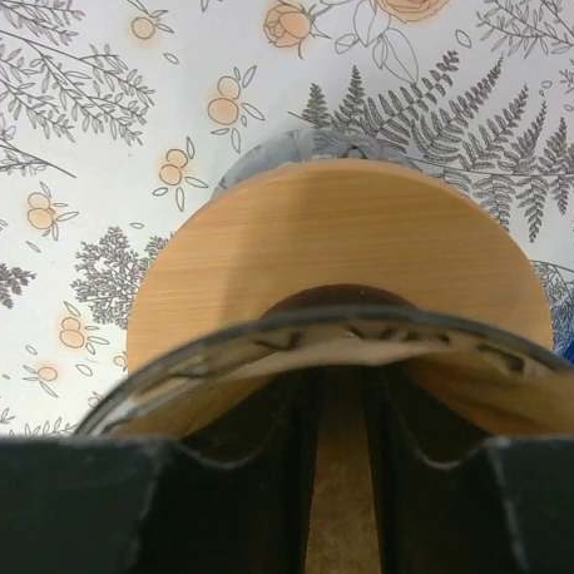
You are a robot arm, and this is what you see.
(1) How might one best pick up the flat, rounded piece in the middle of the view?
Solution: Grip it gently by its outer edge and keep it level while lifting.
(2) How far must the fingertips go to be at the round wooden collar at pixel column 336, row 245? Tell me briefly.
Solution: 1.4 inches, roughly.
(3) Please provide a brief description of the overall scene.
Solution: The view looks down past dark gripper fingers and a blurred curved rim towards a rounded, light brown object with visible grain. Beneath it lies a pale surface printed with ferns, leafy sprigs and peach-coloured flowers and fruit. A dark rounded shape is partly visible behind the rim, and a greyish object shows beyond the far edge of the brown one.
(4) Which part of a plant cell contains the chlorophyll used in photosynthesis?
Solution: The chloroplast
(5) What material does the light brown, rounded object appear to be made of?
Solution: Wood, or a wood-like material
